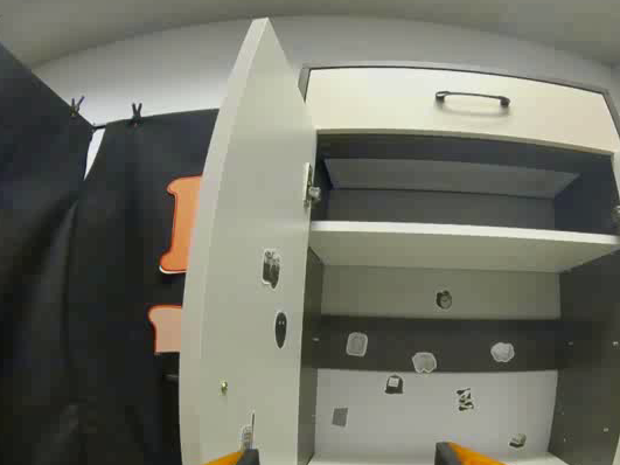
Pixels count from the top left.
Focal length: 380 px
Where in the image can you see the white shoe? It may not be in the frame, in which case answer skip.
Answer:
skip
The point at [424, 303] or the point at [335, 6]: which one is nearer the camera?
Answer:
The nearer one is the point at [424, 303].
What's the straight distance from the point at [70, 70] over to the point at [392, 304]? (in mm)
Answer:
Somewhere around 2423mm.
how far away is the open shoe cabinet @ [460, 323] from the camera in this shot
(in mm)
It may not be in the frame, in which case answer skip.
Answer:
Roughly 627mm from the viewpoint.
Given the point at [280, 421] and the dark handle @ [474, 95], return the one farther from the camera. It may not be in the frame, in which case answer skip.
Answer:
Looks like the dark handle @ [474, 95].
